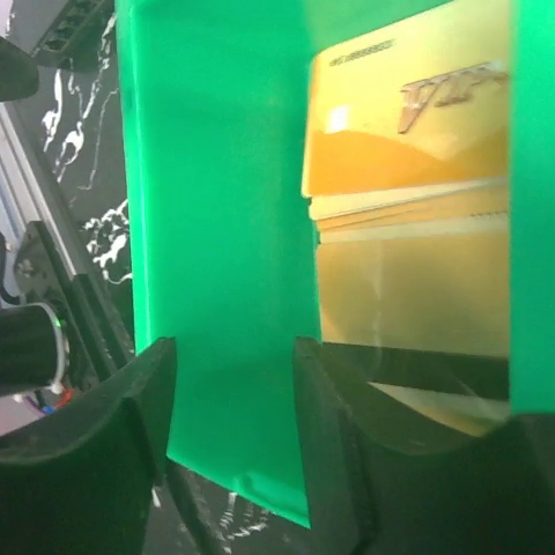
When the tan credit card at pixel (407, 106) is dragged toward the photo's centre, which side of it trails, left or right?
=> Right.
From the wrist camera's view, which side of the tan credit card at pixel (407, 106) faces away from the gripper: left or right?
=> Right.
